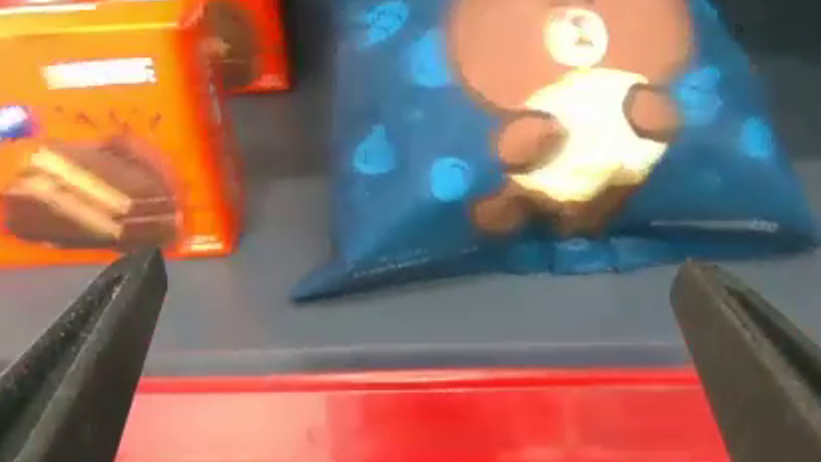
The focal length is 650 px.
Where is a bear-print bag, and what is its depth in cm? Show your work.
Pixel: (554, 144)
Edges: (333, 123), (768, 123)
Size in the image = 768 - 333 = 435 px
True size: about 15.8 cm
Depth = focal length * true size / size in the image = 650 * 15.8 / 435 = 23.6 cm
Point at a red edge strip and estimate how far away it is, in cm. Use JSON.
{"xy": [511, 425], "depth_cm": 22.8}
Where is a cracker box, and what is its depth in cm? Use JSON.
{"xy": [0, 136], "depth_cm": 24.5}
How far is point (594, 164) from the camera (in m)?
0.223
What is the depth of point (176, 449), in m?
0.239
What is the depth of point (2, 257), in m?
0.279
